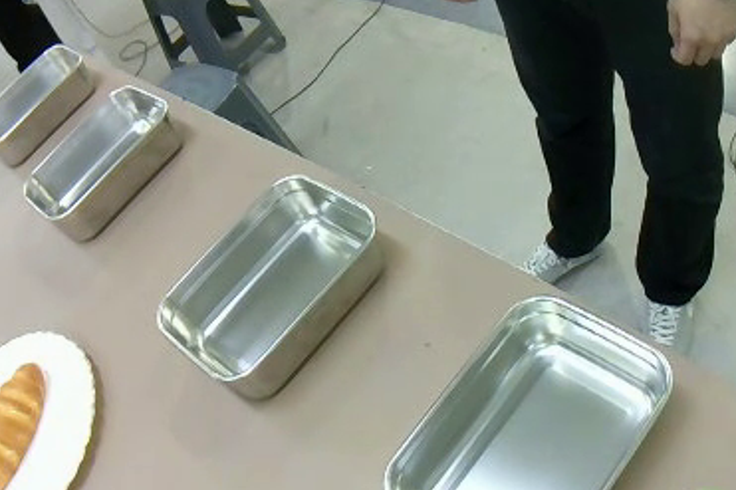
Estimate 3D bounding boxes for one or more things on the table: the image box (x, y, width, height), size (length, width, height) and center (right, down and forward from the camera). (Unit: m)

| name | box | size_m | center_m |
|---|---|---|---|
| silver metal tray | [159, 177, 224, 222] | [0.188, 0.141, 0.055] | [-0.077, 0.034, 0.607] |

